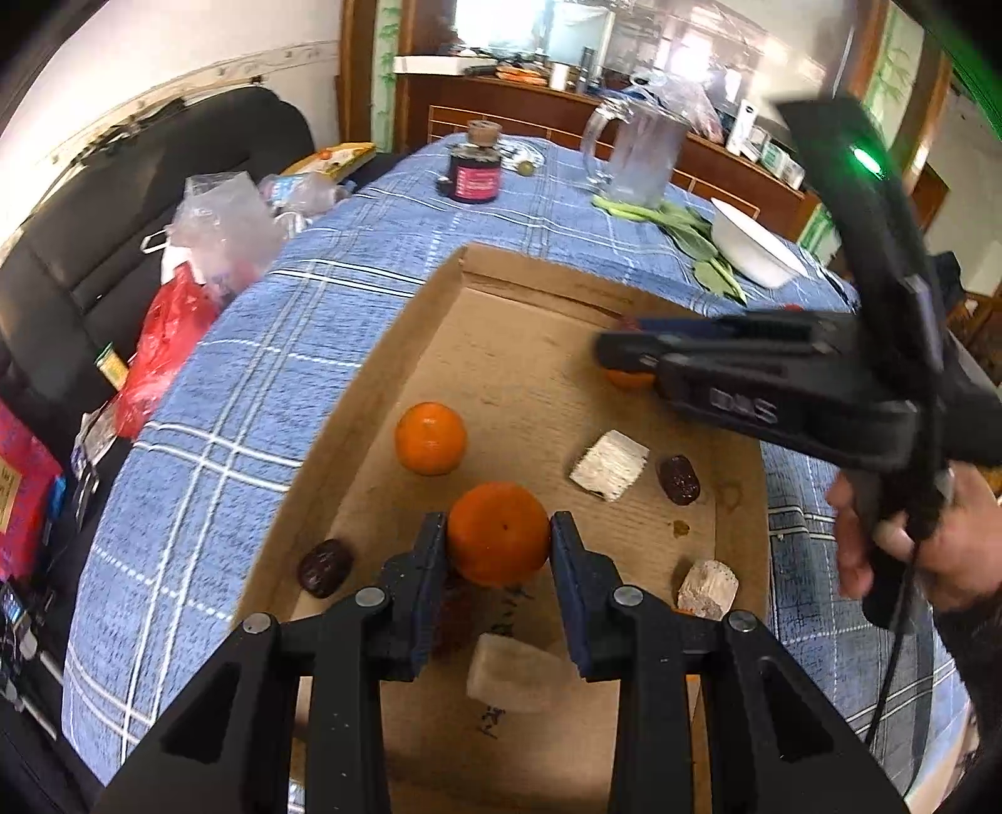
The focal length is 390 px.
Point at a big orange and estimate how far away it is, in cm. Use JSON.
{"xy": [499, 526], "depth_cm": 10.9}
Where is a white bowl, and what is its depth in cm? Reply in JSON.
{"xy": [753, 250], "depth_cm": 32.5}
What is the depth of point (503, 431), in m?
0.20
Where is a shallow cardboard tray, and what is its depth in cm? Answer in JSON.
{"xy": [492, 340], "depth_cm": 24.0}
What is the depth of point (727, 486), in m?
0.19
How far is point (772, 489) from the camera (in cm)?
20.5
